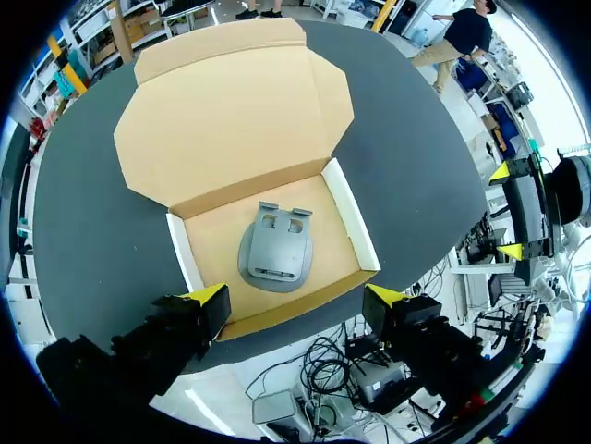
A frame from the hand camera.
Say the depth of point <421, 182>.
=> around 28.4 centimeters
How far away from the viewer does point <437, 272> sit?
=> around 113.8 centimeters
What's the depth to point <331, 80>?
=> around 17.4 centimeters
